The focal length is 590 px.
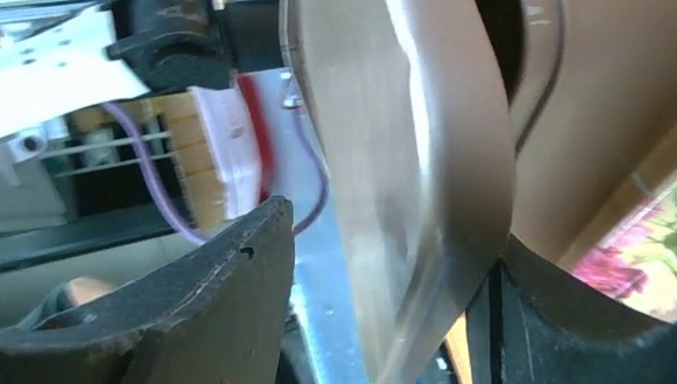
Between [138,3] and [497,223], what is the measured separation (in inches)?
17.40

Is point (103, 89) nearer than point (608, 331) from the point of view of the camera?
No

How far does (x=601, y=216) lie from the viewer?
0.186 metres

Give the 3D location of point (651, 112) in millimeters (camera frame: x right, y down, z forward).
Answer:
(81, -20, 142)

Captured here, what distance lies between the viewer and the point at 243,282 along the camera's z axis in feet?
0.351

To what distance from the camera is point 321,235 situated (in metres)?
0.641

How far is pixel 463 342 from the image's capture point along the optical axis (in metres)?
0.336

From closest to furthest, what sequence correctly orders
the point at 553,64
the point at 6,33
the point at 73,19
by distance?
1. the point at 553,64
2. the point at 73,19
3. the point at 6,33

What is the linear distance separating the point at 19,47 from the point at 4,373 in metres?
0.500

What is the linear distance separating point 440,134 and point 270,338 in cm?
6.4

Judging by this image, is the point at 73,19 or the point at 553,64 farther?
the point at 73,19

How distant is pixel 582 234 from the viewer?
7.63 inches

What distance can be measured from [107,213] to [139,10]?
3952 millimetres

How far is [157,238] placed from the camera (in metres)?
4.271

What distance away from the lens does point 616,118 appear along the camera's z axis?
139 millimetres

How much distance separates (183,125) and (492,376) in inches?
33.46

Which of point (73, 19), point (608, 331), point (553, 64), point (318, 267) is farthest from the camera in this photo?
point (318, 267)

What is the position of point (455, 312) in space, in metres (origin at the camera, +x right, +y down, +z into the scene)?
(0.023, 0.023, 0.116)

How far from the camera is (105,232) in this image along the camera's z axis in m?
4.117

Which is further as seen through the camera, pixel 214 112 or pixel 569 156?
pixel 214 112

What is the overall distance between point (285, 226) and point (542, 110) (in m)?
0.065

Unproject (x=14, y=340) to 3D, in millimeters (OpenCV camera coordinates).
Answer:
(-26, 12, 52)

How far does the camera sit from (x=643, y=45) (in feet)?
0.393
